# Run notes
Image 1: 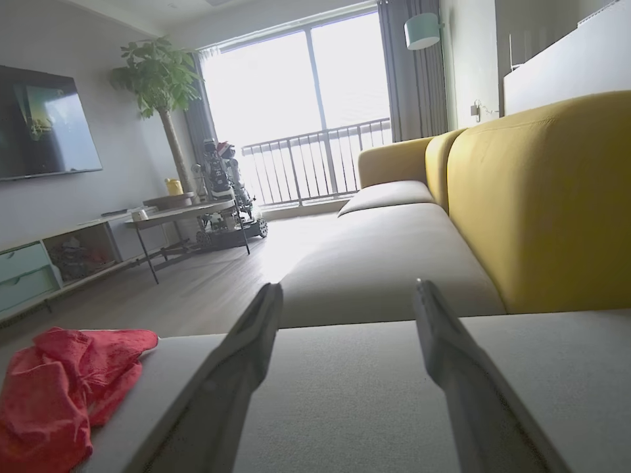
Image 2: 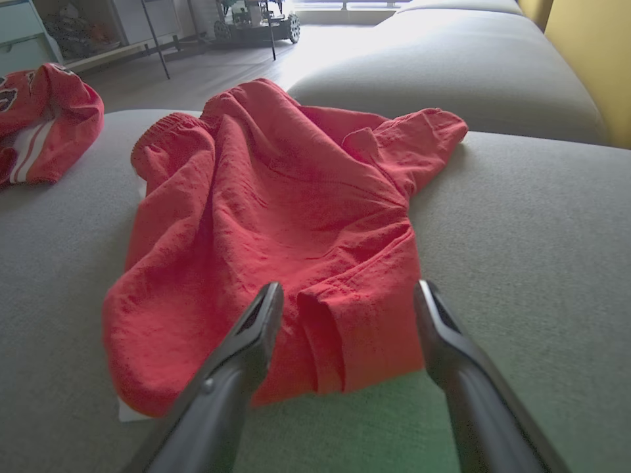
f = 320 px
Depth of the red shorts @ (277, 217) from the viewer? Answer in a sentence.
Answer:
Its depth is about 21.0 centimetres.
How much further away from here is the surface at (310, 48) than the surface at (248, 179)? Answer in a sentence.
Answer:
That's about 212.8 centimetres.
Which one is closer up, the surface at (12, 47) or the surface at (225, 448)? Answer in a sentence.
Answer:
The closer one is the surface at (225, 448).
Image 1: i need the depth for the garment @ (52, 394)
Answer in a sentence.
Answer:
It's about 39.9 centimetres away.
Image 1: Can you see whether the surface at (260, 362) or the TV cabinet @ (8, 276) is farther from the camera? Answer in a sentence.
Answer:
The TV cabinet @ (8, 276) is the more distant one.
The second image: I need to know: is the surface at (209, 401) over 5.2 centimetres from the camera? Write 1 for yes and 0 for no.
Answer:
1
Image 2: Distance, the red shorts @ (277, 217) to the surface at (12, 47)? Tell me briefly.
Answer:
221.1 centimetres or so.
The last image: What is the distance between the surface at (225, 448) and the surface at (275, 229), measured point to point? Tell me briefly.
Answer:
roughly 14.2 centimetres
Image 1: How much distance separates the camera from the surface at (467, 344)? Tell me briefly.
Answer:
Estimated at 8.0 centimetres.
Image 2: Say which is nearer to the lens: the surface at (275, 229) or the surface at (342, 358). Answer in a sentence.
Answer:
Pretty sure it's the surface at (342, 358).
